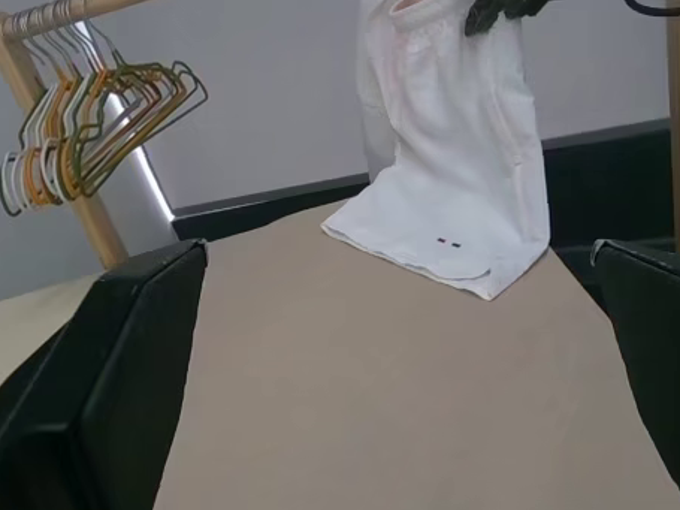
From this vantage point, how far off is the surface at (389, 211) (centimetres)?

around 66.1 centimetres

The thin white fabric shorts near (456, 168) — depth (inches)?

around 25.7 inches

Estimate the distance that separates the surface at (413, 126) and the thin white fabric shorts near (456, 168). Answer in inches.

around 2.7 inches

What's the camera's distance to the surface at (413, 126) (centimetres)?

around 66.5 centimetres

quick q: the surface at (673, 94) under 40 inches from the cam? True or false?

true

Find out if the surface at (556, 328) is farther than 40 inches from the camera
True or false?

false

